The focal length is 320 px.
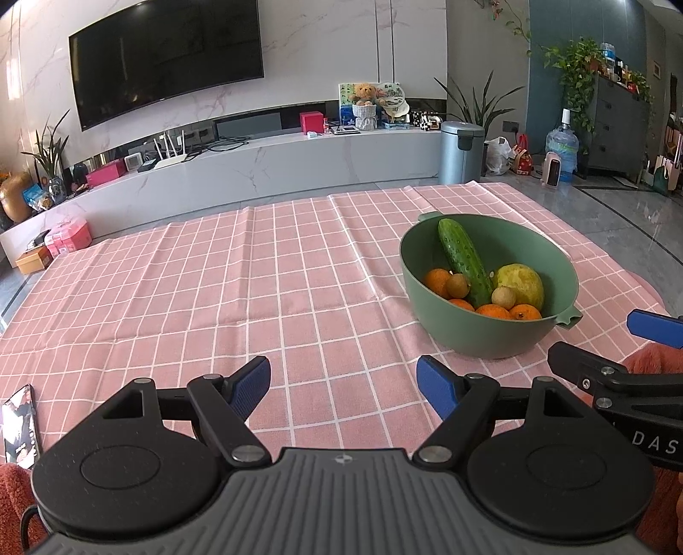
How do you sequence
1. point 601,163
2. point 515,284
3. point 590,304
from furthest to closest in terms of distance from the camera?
point 601,163, point 590,304, point 515,284

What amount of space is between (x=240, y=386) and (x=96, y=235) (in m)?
2.12

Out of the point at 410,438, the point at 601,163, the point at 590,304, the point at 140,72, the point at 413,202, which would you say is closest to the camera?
the point at 410,438

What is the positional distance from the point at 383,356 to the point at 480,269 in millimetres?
139

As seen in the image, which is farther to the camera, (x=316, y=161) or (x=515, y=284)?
(x=316, y=161)

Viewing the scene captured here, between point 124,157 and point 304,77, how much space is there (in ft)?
4.05

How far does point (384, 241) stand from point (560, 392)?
1.356 ft

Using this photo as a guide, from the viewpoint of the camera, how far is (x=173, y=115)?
1.51 m

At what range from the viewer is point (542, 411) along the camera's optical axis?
0.07m

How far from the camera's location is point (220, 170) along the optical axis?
1.57 meters

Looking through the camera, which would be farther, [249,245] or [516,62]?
[516,62]

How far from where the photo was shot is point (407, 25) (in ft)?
4.74

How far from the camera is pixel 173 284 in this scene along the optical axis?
42.2 centimetres

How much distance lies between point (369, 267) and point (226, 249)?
0.773ft

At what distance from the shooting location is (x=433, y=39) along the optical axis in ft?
4.98

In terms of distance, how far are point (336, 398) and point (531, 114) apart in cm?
264.1

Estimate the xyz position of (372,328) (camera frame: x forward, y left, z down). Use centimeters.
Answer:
(33.5, -3.2, 4.6)

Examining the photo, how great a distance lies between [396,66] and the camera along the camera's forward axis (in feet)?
5.29

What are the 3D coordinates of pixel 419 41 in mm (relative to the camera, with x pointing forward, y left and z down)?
(1519, -489, -1528)

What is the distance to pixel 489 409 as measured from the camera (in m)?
0.08

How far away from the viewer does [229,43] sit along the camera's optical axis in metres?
1.27

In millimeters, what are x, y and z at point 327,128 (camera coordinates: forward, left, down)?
(1699, 84, -913)
